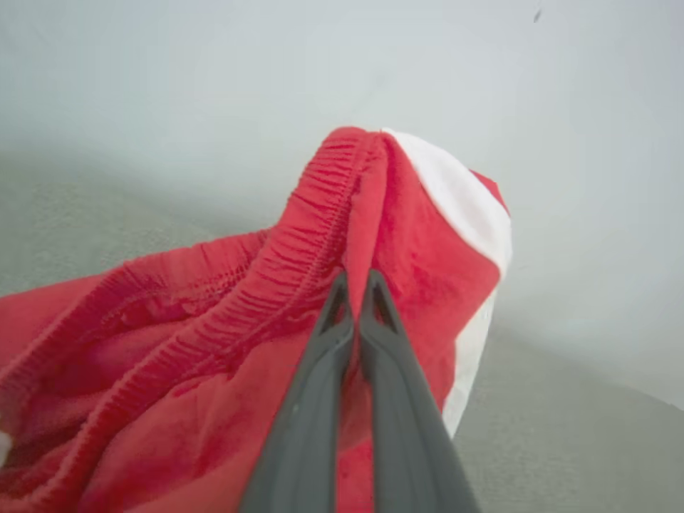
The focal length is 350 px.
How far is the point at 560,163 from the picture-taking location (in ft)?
1.148

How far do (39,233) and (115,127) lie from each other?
0.478 ft

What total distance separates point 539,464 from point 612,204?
29.4 centimetres

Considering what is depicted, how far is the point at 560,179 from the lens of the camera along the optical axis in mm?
361

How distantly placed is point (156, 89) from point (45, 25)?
0.095 meters

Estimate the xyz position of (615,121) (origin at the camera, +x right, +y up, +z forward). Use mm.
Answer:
(263, 131, 320)

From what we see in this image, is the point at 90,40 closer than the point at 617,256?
Yes

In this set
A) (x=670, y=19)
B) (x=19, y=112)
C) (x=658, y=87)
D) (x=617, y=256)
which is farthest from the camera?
(x=617, y=256)

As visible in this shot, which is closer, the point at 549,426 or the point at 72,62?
the point at 72,62

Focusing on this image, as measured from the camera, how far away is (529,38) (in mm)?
281

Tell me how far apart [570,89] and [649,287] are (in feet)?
1.128

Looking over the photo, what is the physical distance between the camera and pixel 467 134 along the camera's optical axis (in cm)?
33.4

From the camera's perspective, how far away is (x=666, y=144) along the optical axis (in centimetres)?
33.2

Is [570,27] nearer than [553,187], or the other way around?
[570,27]

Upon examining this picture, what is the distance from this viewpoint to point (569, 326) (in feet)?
1.719

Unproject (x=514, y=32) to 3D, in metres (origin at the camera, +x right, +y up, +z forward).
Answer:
(0.142, 0.184, 0.279)

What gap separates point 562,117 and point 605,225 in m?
0.163

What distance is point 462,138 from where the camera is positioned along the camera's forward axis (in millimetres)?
337

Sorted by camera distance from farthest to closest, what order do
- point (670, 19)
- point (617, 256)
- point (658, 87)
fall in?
point (617, 256), point (658, 87), point (670, 19)

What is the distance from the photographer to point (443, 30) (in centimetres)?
28.0

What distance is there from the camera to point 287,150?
35.2cm

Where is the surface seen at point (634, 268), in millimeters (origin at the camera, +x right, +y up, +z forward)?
(394, -15, 440)

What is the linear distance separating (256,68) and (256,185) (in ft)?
0.380
